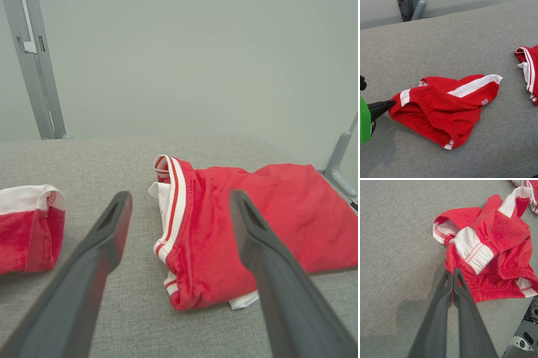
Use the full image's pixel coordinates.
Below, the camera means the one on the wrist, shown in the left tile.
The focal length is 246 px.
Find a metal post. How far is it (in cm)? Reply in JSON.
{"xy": [35, 70], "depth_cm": 62.4}
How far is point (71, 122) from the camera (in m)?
0.724
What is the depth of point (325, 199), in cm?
27.0
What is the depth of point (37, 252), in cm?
18.9
